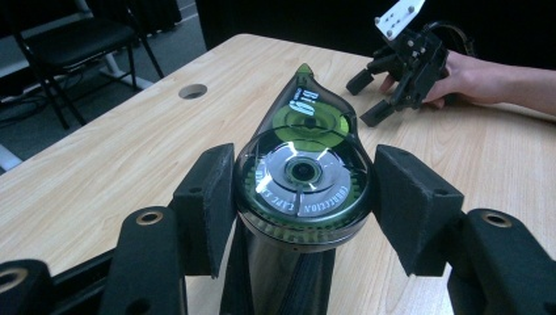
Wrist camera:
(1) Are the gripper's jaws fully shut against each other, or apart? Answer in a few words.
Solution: Apart, with an object between them.
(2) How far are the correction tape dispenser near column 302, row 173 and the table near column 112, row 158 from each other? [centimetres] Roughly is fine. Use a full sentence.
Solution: The straight-line distance between the correction tape dispenser near column 302, row 173 and the table near column 112, row 158 is 37 centimeters.
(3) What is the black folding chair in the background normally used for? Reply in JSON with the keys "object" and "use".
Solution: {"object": "black folding chair", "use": "sitting on"}
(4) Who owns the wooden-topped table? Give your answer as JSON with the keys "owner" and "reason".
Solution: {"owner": null, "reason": "The photo doesn't show who owns the table, so I can't tell."}
